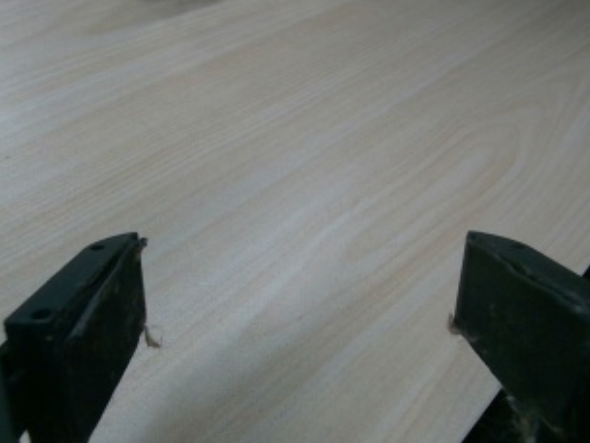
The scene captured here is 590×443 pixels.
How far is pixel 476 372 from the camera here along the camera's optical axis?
0.146 m

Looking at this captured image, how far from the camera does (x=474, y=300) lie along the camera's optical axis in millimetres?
91

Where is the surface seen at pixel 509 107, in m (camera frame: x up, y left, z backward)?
(0.062, -0.117, -0.236)

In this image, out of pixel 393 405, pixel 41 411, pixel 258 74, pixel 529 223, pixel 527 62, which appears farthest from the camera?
pixel 527 62

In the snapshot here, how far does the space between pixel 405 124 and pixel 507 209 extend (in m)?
0.062

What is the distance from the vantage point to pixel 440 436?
0.131m

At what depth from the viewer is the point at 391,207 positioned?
180 millimetres

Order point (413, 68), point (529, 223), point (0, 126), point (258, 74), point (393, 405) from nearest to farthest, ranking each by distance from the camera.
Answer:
point (393, 405)
point (0, 126)
point (529, 223)
point (258, 74)
point (413, 68)

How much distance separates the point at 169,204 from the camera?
16.1 cm

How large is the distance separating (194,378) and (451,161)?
151 millimetres

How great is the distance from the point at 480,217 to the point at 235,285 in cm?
11.1

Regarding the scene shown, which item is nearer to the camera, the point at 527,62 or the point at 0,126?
the point at 0,126

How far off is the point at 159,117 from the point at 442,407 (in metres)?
0.160

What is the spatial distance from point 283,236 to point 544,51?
23.1 cm

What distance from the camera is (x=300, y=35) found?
0.241 m

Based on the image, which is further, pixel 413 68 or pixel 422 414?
pixel 413 68

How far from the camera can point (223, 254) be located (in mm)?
153

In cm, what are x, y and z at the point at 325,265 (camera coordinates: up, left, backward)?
(-1.7, -1.1, -15.9)

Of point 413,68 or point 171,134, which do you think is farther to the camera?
point 413,68

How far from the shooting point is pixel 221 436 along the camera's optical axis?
0.393ft

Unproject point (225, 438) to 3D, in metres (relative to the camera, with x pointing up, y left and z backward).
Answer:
(-0.063, 0.020, -0.120)

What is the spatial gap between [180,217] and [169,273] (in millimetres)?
24

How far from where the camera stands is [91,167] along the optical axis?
0.165m
